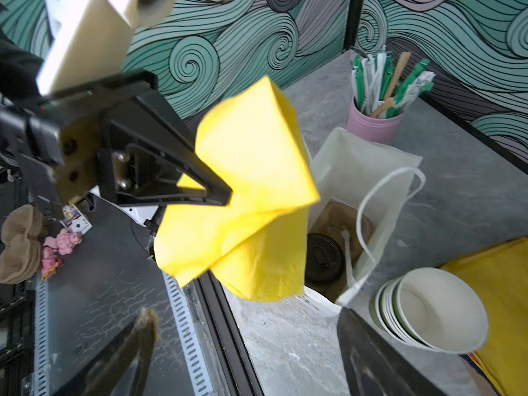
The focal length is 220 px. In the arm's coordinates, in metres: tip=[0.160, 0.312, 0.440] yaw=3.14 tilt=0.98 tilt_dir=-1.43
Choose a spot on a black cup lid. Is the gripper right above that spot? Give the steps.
Black cup lid: at (325, 256)
Where the gripper would land: (284, 326)
Offset right in the image ~ 0.085 m
Offset up in the image ~ 0.100 m
Image right, in the arm's axes = (cos(yaw), sin(yaw)) = (cos(3.14), sin(3.14)) = (-1.000, 0.002)
Image up, in the arm's axes = (-sin(yaw), cos(yaw)) = (-0.002, -1.000)
Move = offset right * image right + offset up * image up = 0.085 * (-1.000, 0.002) + 0.100 * (-0.002, -1.000) = (-0.085, -0.100) m
Target = tip + move = (0.160, 0.312) + (-0.085, -0.100) = (0.075, 0.212) m
Length of the move = sqrt((-0.085)**2 + (-0.100)**2) = 0.131 m
Lined up (within 0.02 m)? 0.131 >= 0.02, so no
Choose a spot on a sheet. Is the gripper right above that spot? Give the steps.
Sheet: at (247, 192)
Where the gripper would land: (284, 326)
Offset right in the image ~ 0.002 m
Offset up in the image ~ 0.064 m
Image right, in the arm's axes = (cos(yaw), sin(yaw)) = (cos(3.14), sin(3.14)) = (-1.000, 0.002)
Image up, in the arm's axes = (-sin(yaw), cos(yaw)) = (-0.002, -1.000)
Move = offset right * image right + offset up * image up = 0.002 * (-1.000, 0.002) + 0.064 * (-0.002, -1.000) = (-0.002, -0.064) m
Target = tip + move = (0.160, 0.312) + (-0.002, -0.064) = (0.158, 0.248) m
Length of the move = sqrt((-0.002)**2 + (-0.064)**2) = 0.064 m
Lined up (within 0.02 m)? 0.064 >= 0.02, so no
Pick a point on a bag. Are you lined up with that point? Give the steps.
Bag: at (365, 160)
Where the gripper would land: (284, 326)
Offset right in the image ~ 0.151 m
Offset up in the image ~ 0.213 m
Image right, in the arm's axes = (cos(yaw), sin(yaw)) = (cos(3.14), sin(3.14)) = (-1.000, 0.002)
Image up, in the arm's axes = (-sin(yaw), cos(yaw)) = (-0.002, -1.000)
Move = offset right * image right + offset up * image up = 0.151 * (-1.000, 0.002) + 0.213 * (-0.002, -1.000) = (-0.151, -0.213) m
Target = tip + move = (0.160, 0.312) + (-0.151, -0.213) = (0.009, 0.099) m
Length of the move = sqrt((-0.151)**2 + (-0.213)**2) = 0.261 m
Lined up (within 0.02 m)? 0.261 >= 0.02, so no
